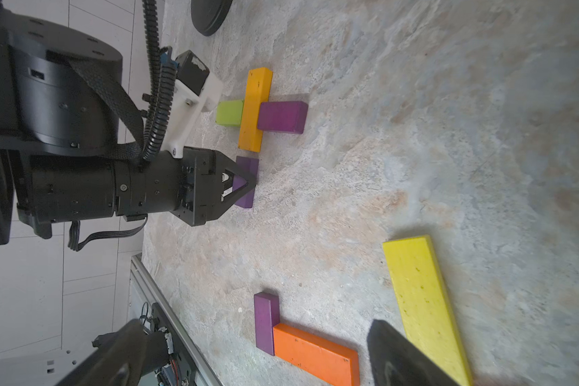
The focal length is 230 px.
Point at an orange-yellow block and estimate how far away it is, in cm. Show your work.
Position in the image: (331, 361)
Endpoints: (273, 340), (359, 374)
Size in pixels = √((359 - 273)² + (374 - 340)²) = 92 px
True size ≈ 9.1 cm
Depth = focal length · true size / size in pixels = 230 · 9.1 / 92 = 22.8 cm
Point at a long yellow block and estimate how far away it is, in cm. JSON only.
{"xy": [424, 304], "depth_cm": 15.7}
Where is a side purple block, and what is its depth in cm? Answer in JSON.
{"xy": [267, 301], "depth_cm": 26.7}
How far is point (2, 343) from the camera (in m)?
0.582
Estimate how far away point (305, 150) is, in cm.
24.8
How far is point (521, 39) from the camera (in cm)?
13.6
